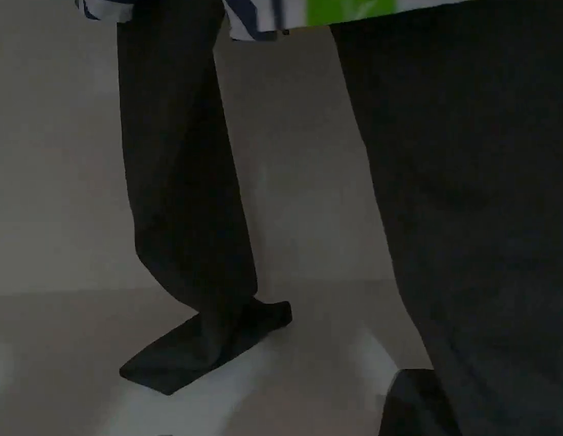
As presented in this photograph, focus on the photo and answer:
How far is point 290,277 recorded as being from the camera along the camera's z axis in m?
0.707

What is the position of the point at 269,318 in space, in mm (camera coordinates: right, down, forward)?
(-16, 110, 560)

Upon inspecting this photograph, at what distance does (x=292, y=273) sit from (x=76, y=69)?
0.385 metres

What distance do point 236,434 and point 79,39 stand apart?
53.3 cm

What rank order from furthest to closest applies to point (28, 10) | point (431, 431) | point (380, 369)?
point (28, 10), point (380, 369), point (431, 431)

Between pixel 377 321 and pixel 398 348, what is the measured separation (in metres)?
0.073

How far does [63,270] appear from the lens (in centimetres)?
73.8

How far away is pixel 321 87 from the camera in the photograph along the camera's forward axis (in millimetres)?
643

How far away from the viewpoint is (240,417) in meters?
0.402

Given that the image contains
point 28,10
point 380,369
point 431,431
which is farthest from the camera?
point 28,10

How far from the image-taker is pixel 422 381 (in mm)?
417

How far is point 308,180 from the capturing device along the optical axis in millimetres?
672

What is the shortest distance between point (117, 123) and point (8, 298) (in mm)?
307

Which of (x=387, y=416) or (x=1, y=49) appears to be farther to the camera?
(x=1, y=49)

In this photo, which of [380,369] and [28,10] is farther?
[28,10]

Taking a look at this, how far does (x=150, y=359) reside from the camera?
1.605 feet

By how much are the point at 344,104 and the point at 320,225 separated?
0.527 feet

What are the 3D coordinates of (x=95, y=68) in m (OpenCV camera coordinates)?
(-0.237, -0.193, 0.667)

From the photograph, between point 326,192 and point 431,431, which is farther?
point 326,192

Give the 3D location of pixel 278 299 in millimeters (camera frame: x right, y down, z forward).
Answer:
(-7, 103, 653)

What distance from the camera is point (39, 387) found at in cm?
47.5

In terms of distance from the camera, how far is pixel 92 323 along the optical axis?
0.621 m

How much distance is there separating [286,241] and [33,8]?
0.440 m
